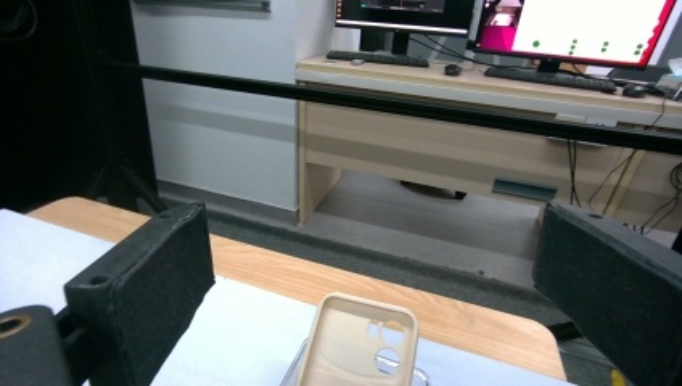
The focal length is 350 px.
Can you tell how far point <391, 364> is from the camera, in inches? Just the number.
10.4
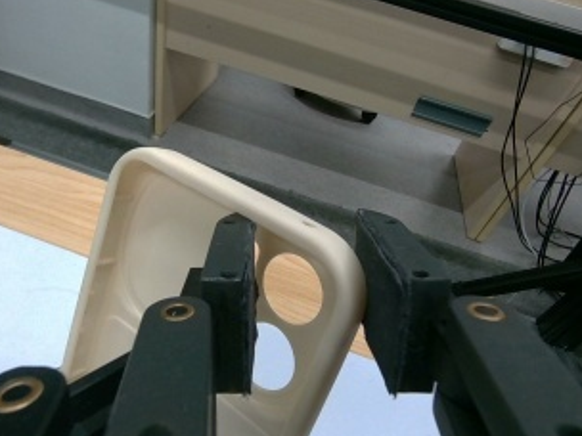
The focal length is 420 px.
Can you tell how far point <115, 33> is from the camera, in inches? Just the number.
49.3
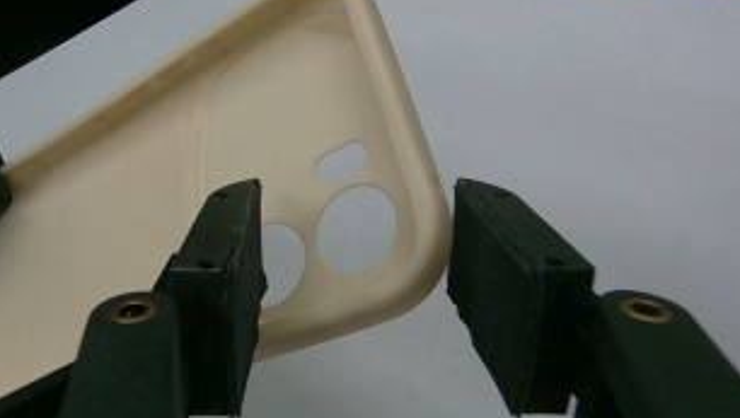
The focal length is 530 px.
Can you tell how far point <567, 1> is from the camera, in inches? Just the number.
14.4
